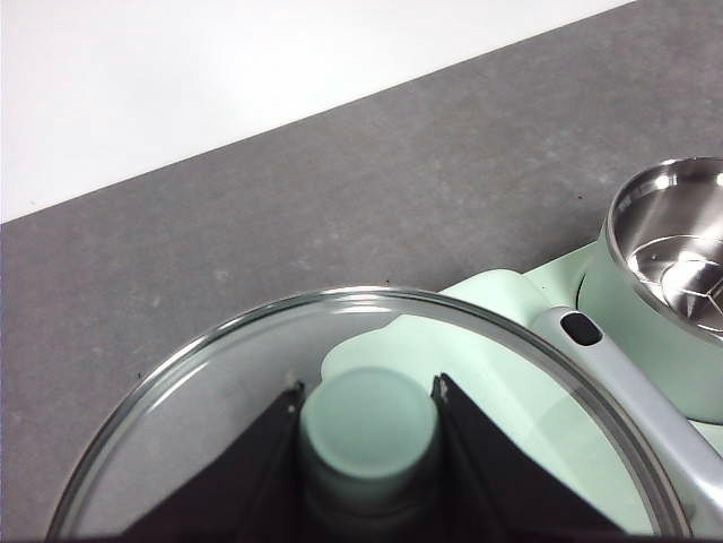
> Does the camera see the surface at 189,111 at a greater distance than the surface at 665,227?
Yes.
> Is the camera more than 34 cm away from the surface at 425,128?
Yes.
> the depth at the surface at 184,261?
Roughly 52.0 cm.
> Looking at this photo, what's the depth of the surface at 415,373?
Roughly 18.3 cm.
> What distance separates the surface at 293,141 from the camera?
Roughly 62.8 cm.
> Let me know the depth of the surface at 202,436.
Roughly 16.4 cm.
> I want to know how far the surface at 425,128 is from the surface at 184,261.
Roughly 32.1 cm.
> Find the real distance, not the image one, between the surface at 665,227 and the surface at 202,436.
Roughly 33.6 cm.
